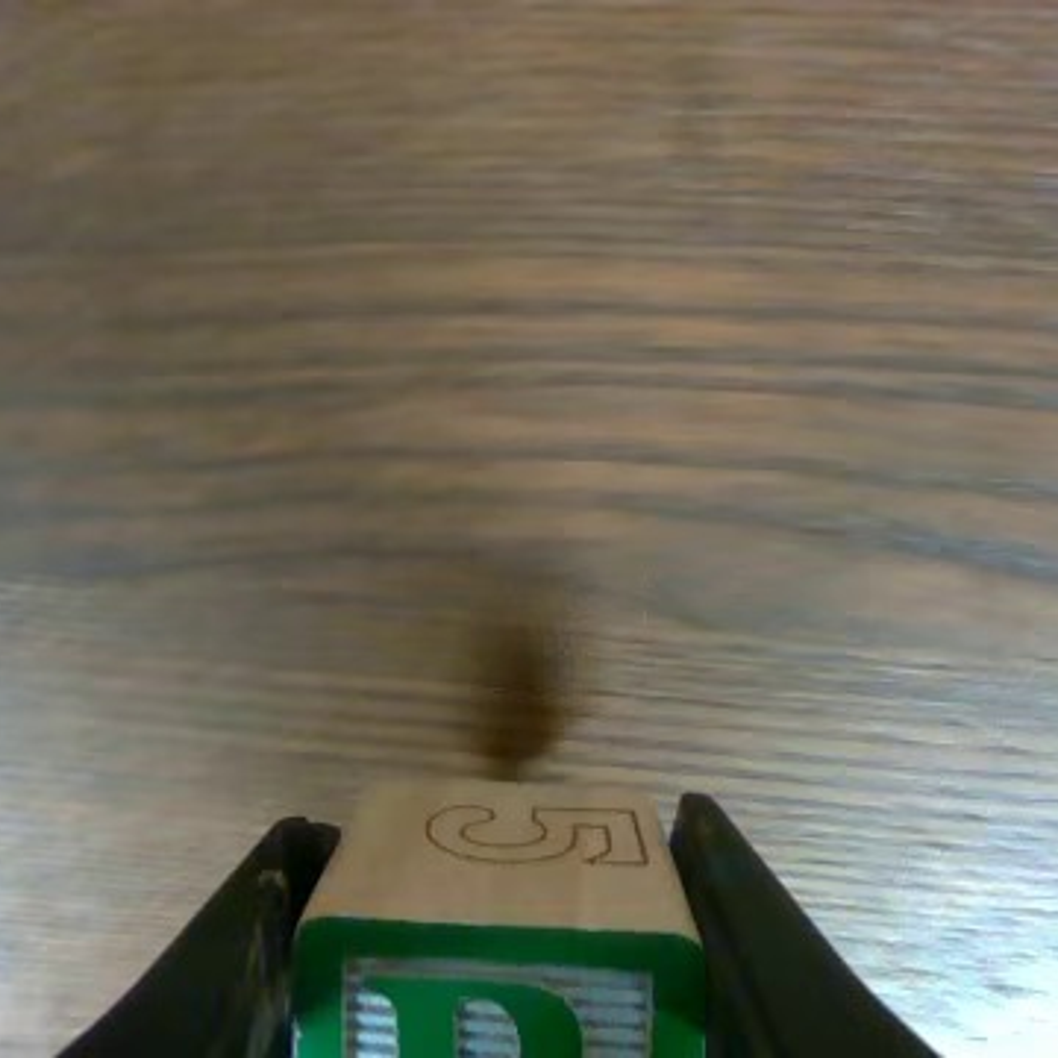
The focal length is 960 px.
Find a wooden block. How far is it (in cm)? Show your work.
Pixel: (501, 938)
Edges: (304, 919), (689, 919)
Span in the image = 689 - 304 = 385 px
Real span ≈ 2.9 cm
Depth = focal length × real span / span in the image = 960 × 2.9 / 385 = 7.2 cm
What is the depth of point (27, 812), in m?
0.120
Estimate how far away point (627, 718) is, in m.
0.116
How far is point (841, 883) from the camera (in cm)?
11.7
